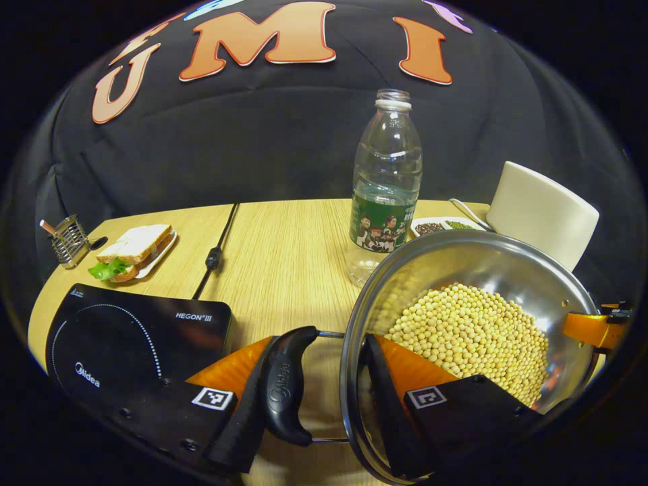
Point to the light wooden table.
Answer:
(284, 250)

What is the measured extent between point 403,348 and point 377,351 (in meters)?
0.020

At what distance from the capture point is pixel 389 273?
0.498ft

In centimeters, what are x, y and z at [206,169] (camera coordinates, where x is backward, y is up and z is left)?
(-40.0, 18.8, 26.2)

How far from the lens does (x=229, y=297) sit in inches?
8.51

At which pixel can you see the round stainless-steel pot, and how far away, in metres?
(466, 316), 0.171 metres

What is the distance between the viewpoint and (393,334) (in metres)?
0.169

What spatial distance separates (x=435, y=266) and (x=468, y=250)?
44 mm

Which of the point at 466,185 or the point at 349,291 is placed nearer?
the point at 349,291

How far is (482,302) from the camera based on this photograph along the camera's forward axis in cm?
18.2

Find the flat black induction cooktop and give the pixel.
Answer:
(136, 344)

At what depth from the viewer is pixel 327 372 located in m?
0.153

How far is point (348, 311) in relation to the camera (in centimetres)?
21.0

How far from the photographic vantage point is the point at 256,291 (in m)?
0.227

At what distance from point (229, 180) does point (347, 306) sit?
0.393 meters

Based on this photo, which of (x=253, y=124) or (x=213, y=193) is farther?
(x=213, y=193)

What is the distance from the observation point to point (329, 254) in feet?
0.943

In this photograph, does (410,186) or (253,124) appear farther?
(253,124)

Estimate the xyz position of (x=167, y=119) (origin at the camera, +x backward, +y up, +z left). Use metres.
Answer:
(-0.296, 0.316, 0.346)

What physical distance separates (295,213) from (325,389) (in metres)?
0.322
